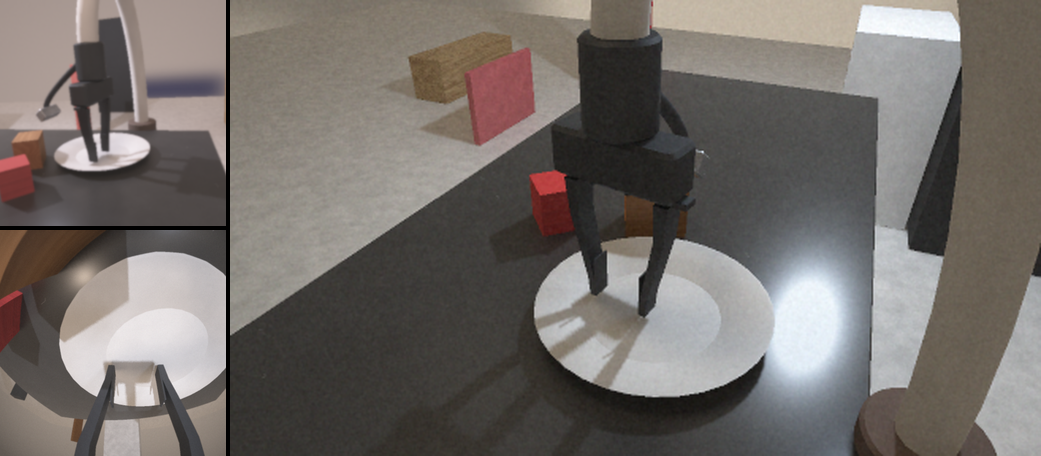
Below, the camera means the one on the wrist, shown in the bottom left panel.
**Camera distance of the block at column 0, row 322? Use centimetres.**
Around 7.7 centimetres.

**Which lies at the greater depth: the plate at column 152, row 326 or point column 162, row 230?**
I'd go with the plate at column 152, row 326.

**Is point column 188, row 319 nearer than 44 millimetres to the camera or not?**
No.

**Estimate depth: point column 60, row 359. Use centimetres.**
Depth: 15.1 centimetres.

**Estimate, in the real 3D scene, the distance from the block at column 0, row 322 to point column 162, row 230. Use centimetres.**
They're about 15.6 centimetres apart.

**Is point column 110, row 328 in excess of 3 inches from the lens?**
Yes.

